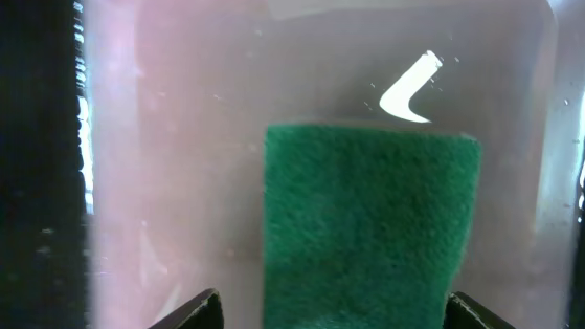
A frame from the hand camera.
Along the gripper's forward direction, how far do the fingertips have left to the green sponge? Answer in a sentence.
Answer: Along the tool axis, the green sponge sits beyond the tool tip by 0.7 cm.
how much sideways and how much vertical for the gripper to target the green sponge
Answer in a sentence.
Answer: In the plane at right angles to the fingers, the tool must move to align with the green sponge by 1.0 cm right and 3.4 cm up.
